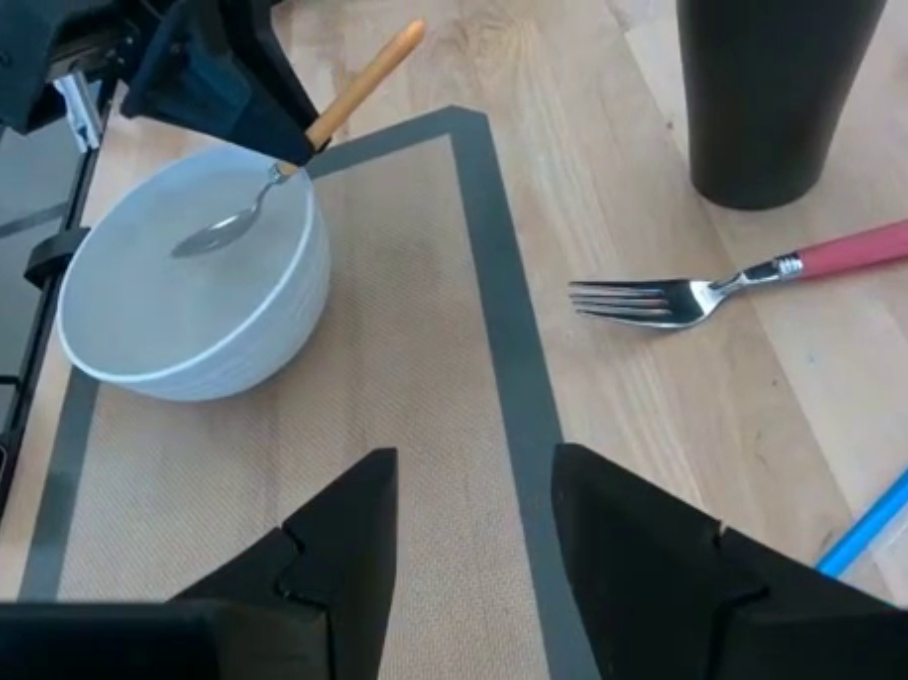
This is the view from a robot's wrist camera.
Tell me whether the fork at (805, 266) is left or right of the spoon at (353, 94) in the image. right
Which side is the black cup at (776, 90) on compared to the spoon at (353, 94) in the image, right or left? right
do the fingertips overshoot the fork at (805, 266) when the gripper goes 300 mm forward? Yes.
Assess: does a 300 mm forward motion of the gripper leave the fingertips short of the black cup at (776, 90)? No.
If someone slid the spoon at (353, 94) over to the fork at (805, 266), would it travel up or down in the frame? down
